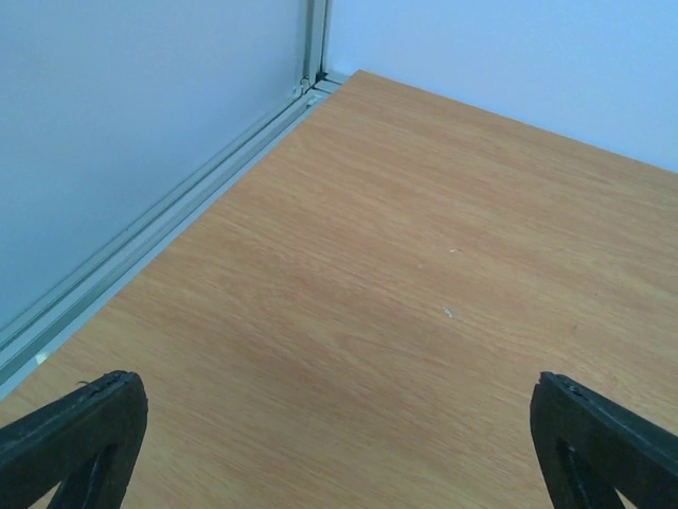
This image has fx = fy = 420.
**Question:** What is the depth value of the spot at (406, 351), in meters? Roughly is fine.
**Answer:** 0.26 m

**Question:** How far off is the spot at (51, 60) from whoever took this picture, in meters? Roughly is fine.
**Answer:** 0.25 m

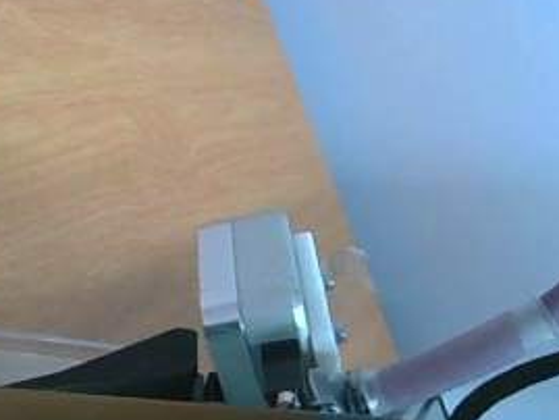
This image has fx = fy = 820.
**Question:** What is the depth value of the spot at (129, 186), in meters? Roughly is fine.
**Answer:** 0.43 m

**Question:** How far off is the spot at (327, 323) from whoever took this picture, in meters? Roughly is fine.
**Answer:** 0.18 m

